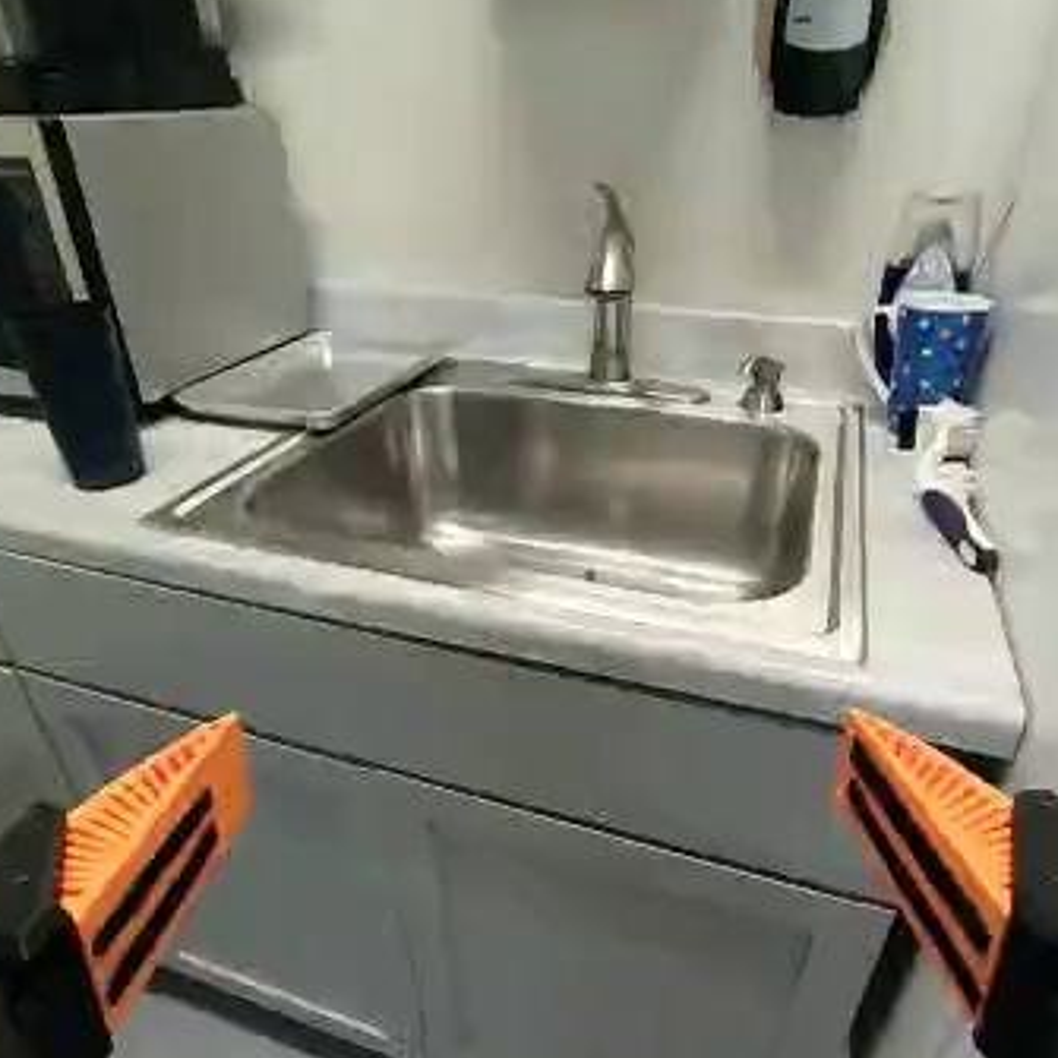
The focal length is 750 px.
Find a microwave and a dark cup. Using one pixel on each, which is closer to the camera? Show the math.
Microwave: pixel (162, 216), depth ≈ 84.6 cm
Dark cup: pixel (71, 348), depth ≈ 67.4 cm
Comparison: 67.4 < 84.6
Closer: dark cup
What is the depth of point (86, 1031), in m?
0.12
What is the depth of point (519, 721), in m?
0.60
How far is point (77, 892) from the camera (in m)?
0.12
